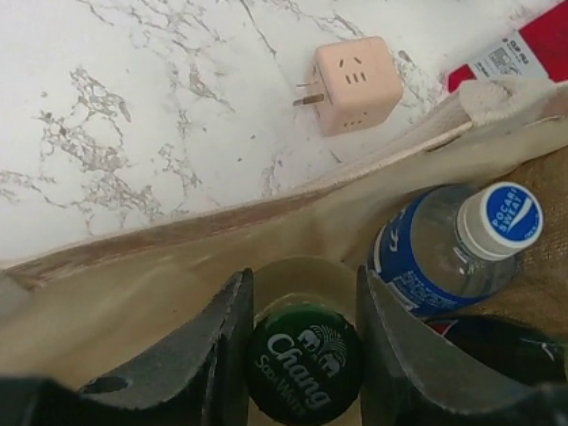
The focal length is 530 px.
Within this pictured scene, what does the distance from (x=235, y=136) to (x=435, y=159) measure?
234mm

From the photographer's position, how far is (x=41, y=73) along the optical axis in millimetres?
425

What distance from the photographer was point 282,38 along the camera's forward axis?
1.534ft

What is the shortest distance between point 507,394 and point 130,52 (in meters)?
0.435

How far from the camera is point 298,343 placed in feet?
0.386

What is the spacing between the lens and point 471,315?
0.270m

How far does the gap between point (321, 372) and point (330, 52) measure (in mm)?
329

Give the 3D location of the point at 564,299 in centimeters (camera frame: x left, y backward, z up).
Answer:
(-13.7, -25.0, -4.2)

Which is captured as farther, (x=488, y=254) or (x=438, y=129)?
(x=488, y=254)

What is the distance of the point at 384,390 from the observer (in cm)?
7.3

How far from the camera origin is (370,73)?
404mm

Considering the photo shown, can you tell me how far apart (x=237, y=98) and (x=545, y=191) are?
274 millimetres

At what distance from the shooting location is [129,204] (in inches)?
15.97

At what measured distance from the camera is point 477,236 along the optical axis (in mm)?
223

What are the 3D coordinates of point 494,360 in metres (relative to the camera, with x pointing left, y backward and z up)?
(-0.092, -0.228, -0.065)

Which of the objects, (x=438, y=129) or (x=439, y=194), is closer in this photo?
(x=438, y=129)
